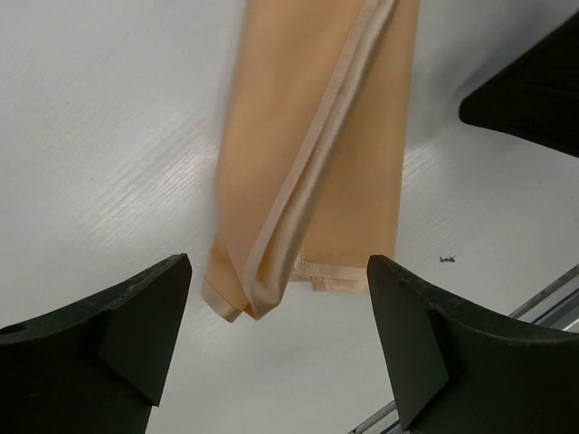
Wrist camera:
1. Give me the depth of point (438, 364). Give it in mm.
75 mm
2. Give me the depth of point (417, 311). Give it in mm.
87 mm
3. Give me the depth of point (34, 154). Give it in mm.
213 mm
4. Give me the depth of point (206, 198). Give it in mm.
230 mm
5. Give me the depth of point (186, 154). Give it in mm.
222 mm
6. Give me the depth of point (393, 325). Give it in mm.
106 mm
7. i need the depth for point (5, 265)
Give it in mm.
225 mm
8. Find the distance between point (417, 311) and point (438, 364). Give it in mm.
15 mm
